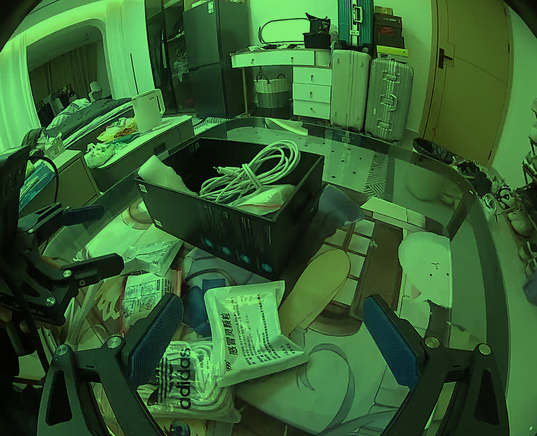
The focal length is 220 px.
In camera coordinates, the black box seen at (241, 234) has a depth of 17 centimetres.
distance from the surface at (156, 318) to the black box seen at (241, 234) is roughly 10 centimetres
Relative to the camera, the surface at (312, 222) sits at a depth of 25 centimetres.
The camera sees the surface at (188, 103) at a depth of 240 centimetres.
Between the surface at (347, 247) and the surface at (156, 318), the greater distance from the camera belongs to the surface at (347, 247).
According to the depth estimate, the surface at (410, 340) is 6 centimetres from the camera.
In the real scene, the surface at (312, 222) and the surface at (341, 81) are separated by 174 centimetres, point to point.
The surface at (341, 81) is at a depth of 146 centimetres.
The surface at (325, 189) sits 30 centimetres from the camera.
